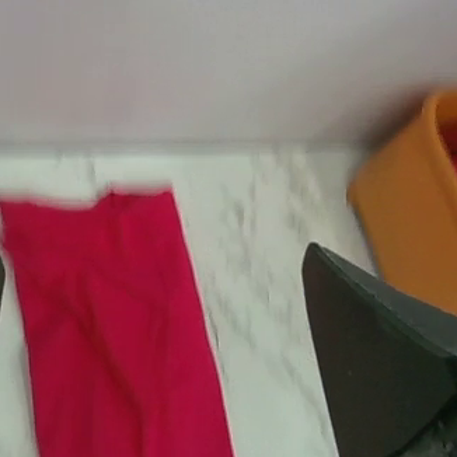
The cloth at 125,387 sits 0.40 m from the gripper's fingertips.
